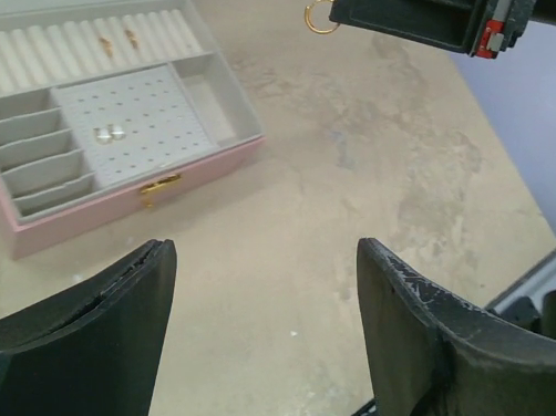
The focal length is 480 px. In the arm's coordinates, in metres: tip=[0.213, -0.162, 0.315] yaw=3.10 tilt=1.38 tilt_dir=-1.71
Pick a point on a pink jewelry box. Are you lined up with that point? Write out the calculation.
Pink jewelry box: pixel (94, 97)
Where the gripper would land if it went straight down: (97, 367)
Offset right in the picture ≈ -0.054 m
Offset up in the picture ≈ 0.196 m
Picture right, in the arm's axes = (cos(yaw), sin(yaw)) = (cos(3.10), sin(3.10)) = (-0.999, 0.042)
Picture up, in the arm's axes = (-sin(yaw), cos(yaw)) = (-0.042, -0.999)
Move = offset right · picture right + offset up · picture up = -0.054 · (-0.999, 0.042) + 0.196 · (-0.042, -0.999) = (0.046, -0.198) m
New position = tip + move = (0.213, -0.162) + (0.046, -0.198) = (0.259, -0.360) m
Distance to move = √(0.046² + (-0.198)²) = 0.203 m
Lined up (within 0.02 m)? 0.203 ≥ 0.02, so no
